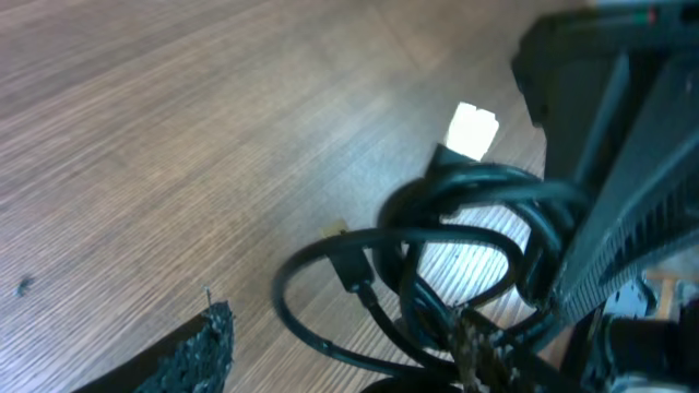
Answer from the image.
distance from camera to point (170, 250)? Looks like 25.0 cm.
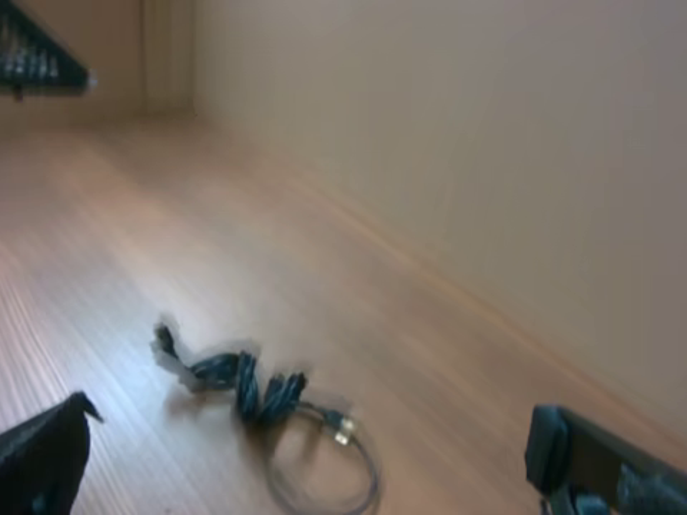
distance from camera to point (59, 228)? Looks like 62.7 cm.
